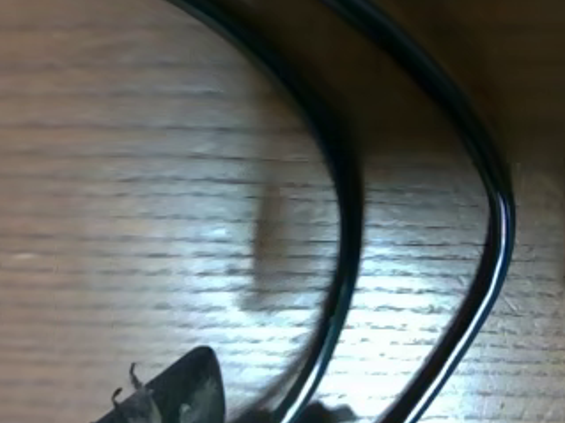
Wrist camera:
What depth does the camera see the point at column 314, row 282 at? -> 11.2 cm.
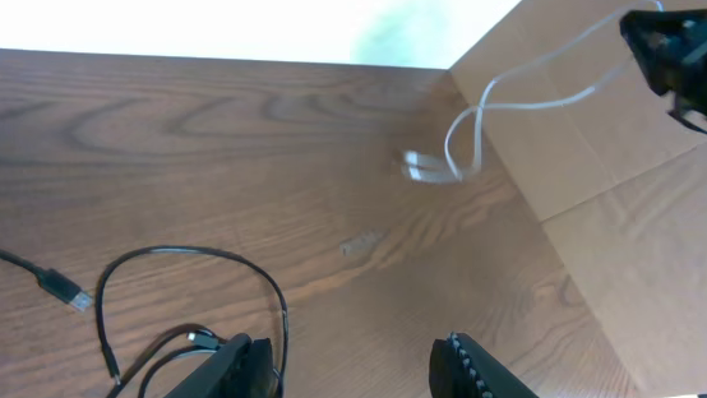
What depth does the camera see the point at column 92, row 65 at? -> 45.5 cm.
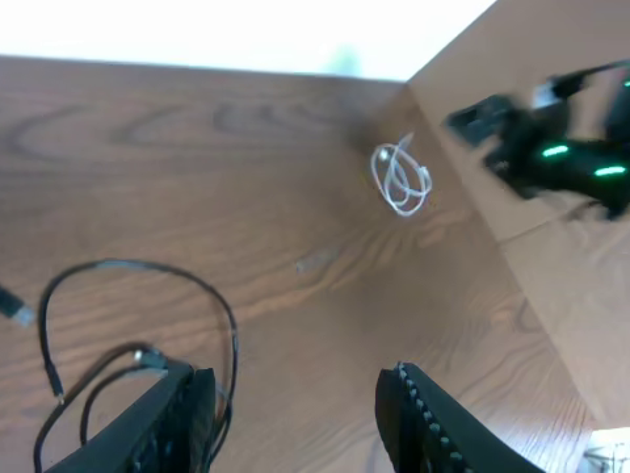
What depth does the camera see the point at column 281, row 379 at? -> 45.9 cm.
